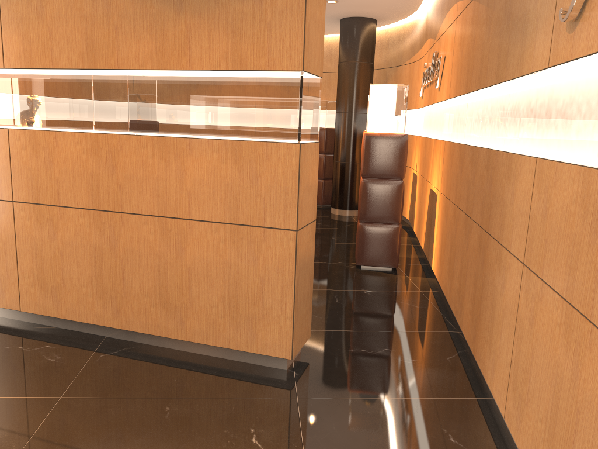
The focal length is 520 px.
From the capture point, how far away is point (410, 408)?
116 inches

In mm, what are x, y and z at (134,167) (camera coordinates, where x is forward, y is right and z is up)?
(3363, -1071, 370)

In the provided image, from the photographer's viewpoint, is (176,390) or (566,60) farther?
(176,390)

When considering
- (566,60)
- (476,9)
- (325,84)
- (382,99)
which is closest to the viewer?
(566,60)

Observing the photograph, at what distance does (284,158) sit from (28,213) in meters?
1.98

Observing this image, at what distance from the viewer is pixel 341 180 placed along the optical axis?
9031 mm

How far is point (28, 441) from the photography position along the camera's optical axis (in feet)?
8.23

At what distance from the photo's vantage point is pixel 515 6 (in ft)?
9.65

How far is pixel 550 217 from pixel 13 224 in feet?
11.5

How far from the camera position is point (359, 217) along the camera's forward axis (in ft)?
18.6

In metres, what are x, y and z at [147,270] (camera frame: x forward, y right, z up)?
(3.47, -1.01, -0.31)

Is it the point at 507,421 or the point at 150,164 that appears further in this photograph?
the point at 150,164

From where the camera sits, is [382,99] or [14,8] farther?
[382,99]

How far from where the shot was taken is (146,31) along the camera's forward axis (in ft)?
10.4

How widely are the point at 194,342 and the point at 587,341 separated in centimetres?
240

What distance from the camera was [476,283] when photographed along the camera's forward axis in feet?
11.4

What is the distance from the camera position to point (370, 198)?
18.4 feet

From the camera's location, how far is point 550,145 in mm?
2272

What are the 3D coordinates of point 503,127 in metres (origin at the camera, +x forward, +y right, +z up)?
(3.06, 1.21, 0.57)

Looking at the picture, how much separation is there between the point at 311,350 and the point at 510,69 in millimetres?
2203

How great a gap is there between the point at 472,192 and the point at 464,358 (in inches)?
46.4

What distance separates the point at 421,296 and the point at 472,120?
177cm

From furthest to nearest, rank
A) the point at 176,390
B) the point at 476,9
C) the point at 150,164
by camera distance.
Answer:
1. the point at 476,9
2. the point at 150,164
3. the point at 176,390
